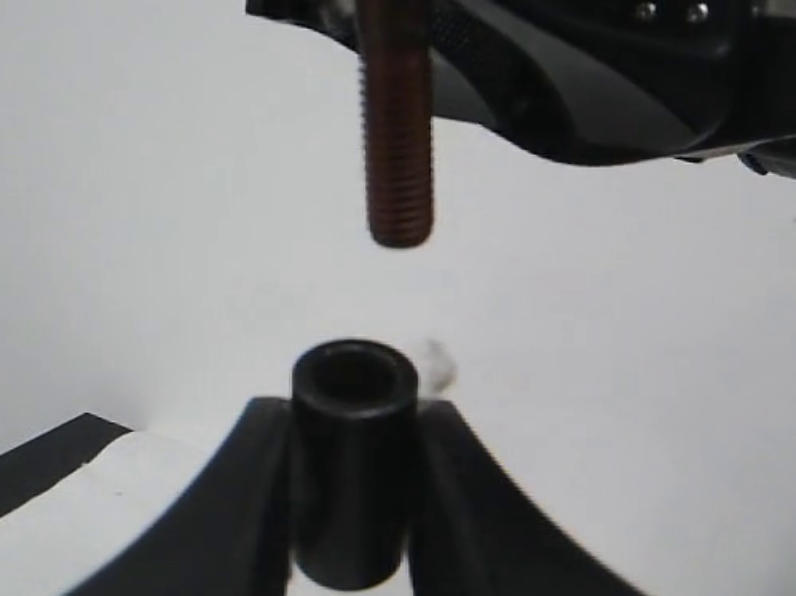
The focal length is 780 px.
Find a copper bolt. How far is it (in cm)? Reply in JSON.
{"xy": [396, 126], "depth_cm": 11.2}
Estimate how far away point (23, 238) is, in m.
0.819
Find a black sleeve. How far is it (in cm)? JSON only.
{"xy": [356, 493], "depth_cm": 10.6}
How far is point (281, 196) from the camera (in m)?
0.698
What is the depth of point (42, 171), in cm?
78.7
